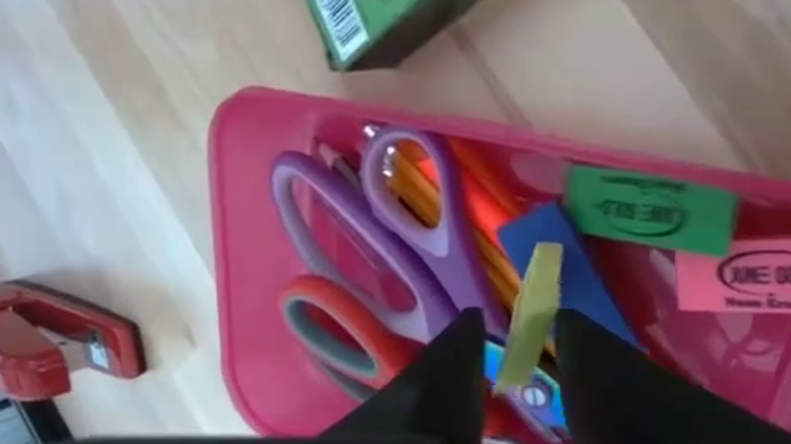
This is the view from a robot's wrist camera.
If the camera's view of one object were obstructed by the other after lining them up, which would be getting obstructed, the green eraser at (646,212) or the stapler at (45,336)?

the stapler

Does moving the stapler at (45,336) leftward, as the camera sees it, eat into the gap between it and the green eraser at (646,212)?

no

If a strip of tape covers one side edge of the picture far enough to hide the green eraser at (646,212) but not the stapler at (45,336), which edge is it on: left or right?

right

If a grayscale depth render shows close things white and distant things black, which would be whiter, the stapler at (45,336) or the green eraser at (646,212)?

the green eraser

